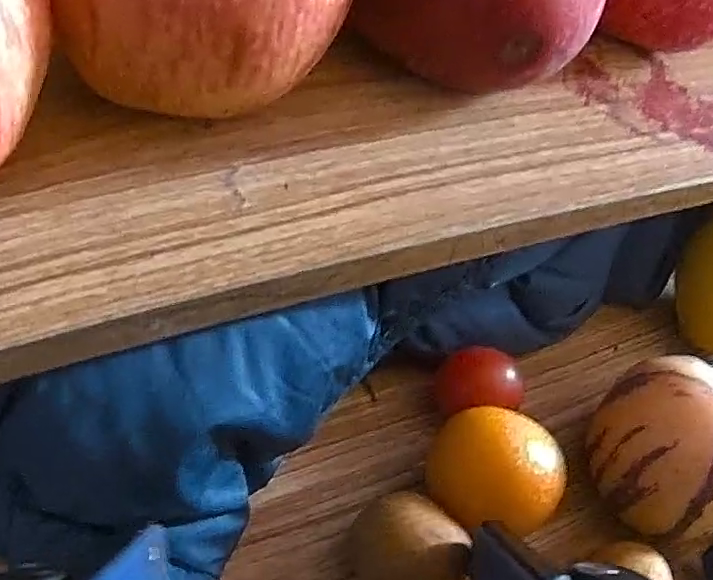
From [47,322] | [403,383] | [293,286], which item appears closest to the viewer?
[47,322]

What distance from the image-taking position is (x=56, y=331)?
12.2cm

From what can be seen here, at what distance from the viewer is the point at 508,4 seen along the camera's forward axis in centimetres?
15.1

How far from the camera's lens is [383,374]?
20.6 centimetres

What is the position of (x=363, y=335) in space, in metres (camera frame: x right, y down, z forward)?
(0.002, 0.010, 0.169)

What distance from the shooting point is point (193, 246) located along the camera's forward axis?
138 millimetres

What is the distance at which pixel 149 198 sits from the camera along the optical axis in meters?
0.142

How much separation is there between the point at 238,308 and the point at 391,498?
2.36 inches

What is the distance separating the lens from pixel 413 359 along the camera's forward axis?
20.4 cm

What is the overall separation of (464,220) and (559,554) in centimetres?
9.5

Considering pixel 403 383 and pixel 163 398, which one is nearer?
pixel 163 398

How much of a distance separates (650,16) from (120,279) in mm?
164

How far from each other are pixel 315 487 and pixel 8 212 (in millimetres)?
101

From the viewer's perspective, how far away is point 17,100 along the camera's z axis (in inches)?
4.60

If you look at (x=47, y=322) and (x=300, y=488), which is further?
(x=300, y=488)

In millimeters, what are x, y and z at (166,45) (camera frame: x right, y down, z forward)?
(-34, -45, 127)

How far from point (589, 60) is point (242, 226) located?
12.5 cm

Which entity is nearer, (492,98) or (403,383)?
(492,98)

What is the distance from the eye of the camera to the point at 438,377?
0.196 metres

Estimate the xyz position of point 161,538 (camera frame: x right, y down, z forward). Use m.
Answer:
(-0.037, 0.046, 0.130)

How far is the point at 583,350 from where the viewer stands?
22.8 centimetres

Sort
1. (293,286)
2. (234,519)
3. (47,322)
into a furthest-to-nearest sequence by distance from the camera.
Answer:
(234,519) > (293,286) > (47,322)

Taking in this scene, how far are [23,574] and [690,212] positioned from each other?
0.214m
